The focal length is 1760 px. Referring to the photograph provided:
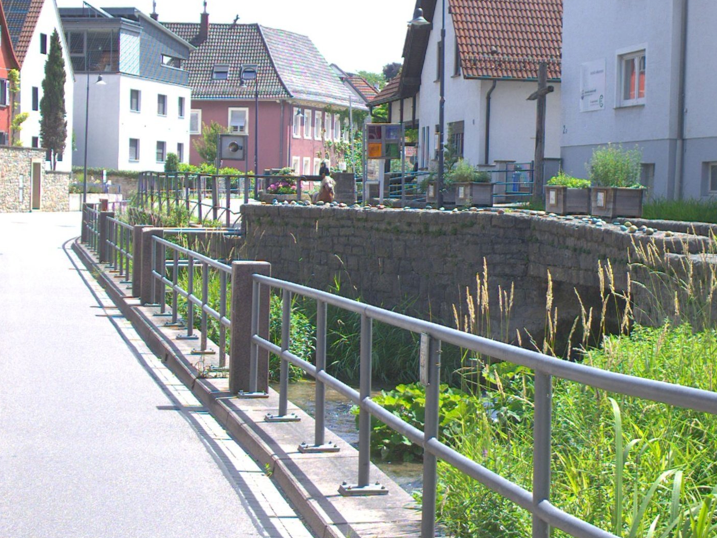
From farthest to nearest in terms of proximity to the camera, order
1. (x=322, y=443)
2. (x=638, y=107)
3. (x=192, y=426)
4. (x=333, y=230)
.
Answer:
(x=638, y=107)
(x=333, y=230)
(x=192, y=426)
(x=322, y=443)

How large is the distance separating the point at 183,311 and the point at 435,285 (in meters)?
3.73

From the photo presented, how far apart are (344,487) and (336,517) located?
101 centimetres

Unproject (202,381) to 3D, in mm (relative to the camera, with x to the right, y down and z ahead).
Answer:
(-1489, 1070, 16822)

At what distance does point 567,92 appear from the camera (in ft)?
172

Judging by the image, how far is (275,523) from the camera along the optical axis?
908 cm

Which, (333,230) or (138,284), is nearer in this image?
(333,230)

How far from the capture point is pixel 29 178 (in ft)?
253

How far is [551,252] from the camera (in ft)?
68.9

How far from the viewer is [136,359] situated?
61.7ft

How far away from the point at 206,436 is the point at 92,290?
17751 mm

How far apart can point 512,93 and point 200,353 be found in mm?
34617

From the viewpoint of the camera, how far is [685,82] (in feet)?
123

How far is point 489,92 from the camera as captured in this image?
52935 millimetres

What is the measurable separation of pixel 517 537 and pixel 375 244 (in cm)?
1612

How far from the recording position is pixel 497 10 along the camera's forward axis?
5320cm

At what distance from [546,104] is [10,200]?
30.8m

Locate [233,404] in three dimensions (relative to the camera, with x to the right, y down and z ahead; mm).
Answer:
(-1010, 1084, 14247)

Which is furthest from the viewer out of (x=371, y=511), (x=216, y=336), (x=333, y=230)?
(x=333, y=230)

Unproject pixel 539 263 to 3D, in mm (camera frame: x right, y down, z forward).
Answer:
(2197, -66, 21328)

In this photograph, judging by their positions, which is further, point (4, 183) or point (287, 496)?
point (4, 183)

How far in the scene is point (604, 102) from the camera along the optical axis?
4317 cm
